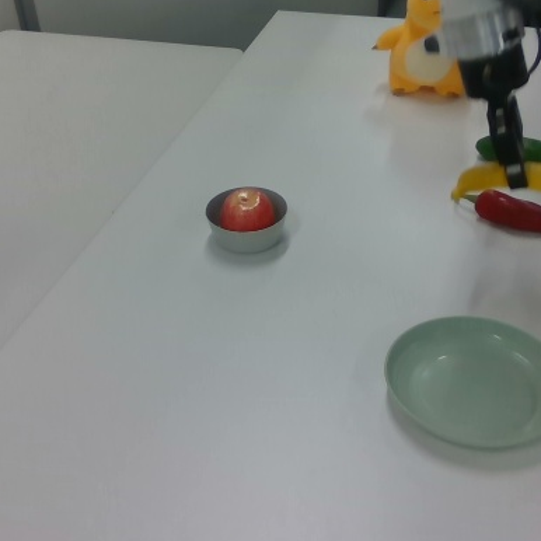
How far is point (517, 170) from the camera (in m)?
1.043
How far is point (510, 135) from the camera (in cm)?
98.7
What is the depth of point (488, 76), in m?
0.991
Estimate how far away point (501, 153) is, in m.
1.012
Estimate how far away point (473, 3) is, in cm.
95.4
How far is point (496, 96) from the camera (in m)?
0.998
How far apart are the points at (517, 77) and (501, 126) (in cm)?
6.0
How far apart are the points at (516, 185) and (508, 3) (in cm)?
25.7
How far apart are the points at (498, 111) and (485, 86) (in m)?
0.035
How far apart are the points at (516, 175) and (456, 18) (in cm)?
21.0
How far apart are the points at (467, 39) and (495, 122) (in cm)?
10.5
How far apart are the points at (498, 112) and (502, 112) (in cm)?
0.5
